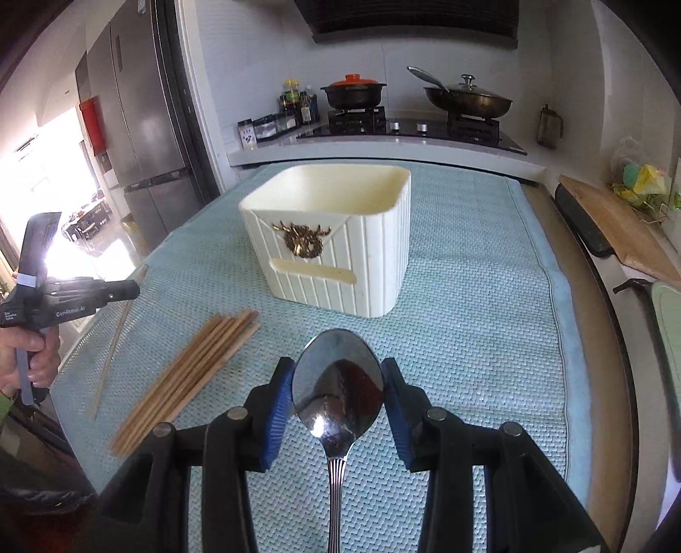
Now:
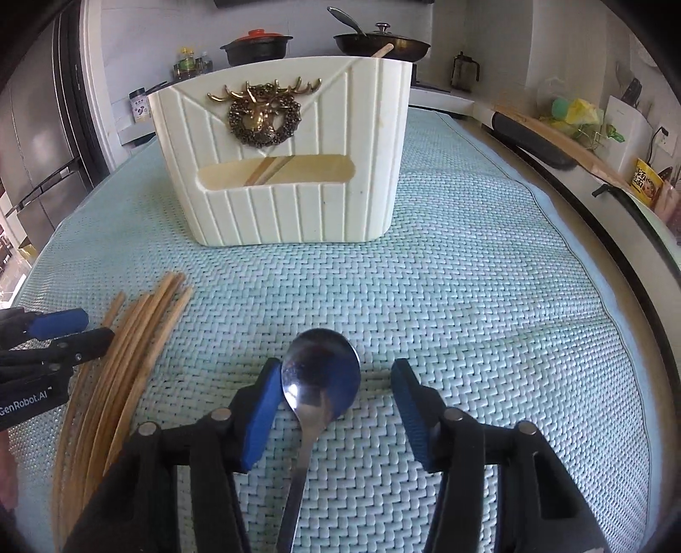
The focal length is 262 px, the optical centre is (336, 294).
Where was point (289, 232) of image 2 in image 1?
[323, 302]
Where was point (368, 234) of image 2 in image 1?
[371, 314]
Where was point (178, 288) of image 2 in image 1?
[252, 320]
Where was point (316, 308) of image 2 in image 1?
hidden
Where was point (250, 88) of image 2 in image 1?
[294, 226]
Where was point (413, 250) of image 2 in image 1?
[398, 331]
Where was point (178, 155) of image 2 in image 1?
[259, 247]
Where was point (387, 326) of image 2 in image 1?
hidden
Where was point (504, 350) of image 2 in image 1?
hidden
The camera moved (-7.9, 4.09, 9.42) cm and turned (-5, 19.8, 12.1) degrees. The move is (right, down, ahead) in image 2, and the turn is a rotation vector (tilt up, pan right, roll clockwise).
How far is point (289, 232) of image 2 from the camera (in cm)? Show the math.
Match in image 1: (323, 302)
Lens distortion: small
With the camera's turn undone = (323, 302) rotated by (5, -19.8, -12.1) degrees = (227, 292)
Parallax in x = 227 - 289 = -62 px
Pixels from centre = 227 - 336 = -109 px
Depth = (focal length * move right - pixels from centre * move ahead) / parallax = (262 * (-7.9) - (-109) * 9.42) / (-62) = (-2069.8 - (-1026.78)) / (-62) = -1043.02 / (-62) = 16.8 cm
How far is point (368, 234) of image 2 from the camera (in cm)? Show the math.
Match in image 1: (371, 314)
Lens distortion: small
With the camera's turn undone = (371, 314) rotated by (5, -19.8, -12.1) degrees = (281, 293)
Parallax in x = 281 - 368 = -87 px
Pixels from centre = 281 - 336 = -55 px
Depth = (focal length * move right - pixels from centre * move ahead) / parallax = (262 * (-7.9) - (-55) * 9.42) / (-87) = (-2069.8 - (-518.1)) / (-87) = -1551.7 / (-87) = 17.8 cm
